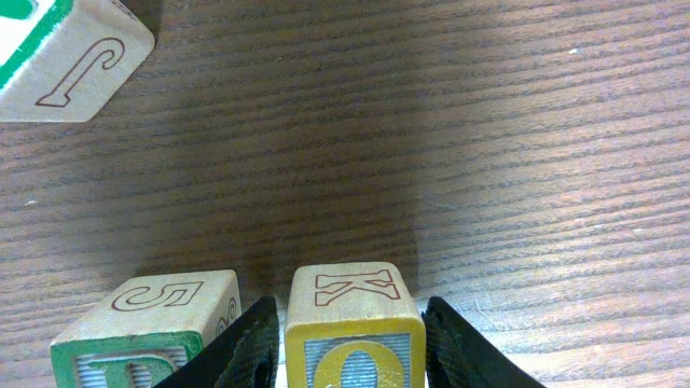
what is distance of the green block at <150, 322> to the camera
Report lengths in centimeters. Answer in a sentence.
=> The camera is separated from the green block at <150, 322> by 7.3 centimeters.
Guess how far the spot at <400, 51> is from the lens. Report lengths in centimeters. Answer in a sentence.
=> The distance from the camera to the spot at <400, 51> is 9.1 centimeters.
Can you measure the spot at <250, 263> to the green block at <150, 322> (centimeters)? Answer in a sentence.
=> The segment joining the spot at <250, 263> and the green block at <150, 322> has a length of 3.1 centimeters.
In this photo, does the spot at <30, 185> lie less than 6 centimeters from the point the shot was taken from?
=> no
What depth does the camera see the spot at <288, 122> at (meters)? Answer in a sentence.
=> The distance from the camera to the spot at <288, 122> is 0.093 meters.
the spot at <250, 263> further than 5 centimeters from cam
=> yes
